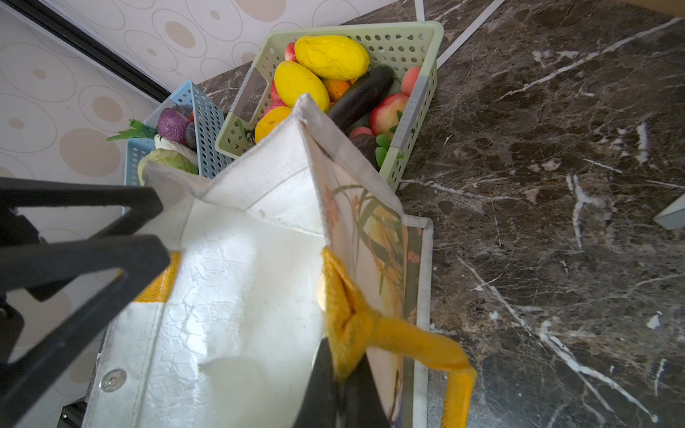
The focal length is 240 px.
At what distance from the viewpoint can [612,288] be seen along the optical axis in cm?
21.2

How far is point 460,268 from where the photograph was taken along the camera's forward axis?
0.266 meters

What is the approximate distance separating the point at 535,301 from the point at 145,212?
32.9 cm

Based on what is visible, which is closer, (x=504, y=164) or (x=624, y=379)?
(x=624, y=379)

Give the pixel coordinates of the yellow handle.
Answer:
[407, 342]

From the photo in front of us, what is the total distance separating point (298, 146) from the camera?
0.117 metres

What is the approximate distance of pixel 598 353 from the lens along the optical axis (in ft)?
0.672

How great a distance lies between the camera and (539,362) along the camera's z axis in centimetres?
21.9

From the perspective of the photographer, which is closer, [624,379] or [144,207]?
[144,207]

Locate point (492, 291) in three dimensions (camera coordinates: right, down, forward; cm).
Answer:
(15.5, 7.7, 24.8)

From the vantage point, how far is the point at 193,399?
18.6 cm

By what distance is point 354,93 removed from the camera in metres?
0.322

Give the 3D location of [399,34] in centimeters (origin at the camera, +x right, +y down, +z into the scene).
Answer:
(6.9, -20.4, 29.5)

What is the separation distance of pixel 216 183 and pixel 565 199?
320mm

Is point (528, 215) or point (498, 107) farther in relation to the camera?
point (498, 107)

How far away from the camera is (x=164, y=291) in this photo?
18.4 cm

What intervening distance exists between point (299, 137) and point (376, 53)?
292 mm

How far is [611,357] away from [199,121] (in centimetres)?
59.6
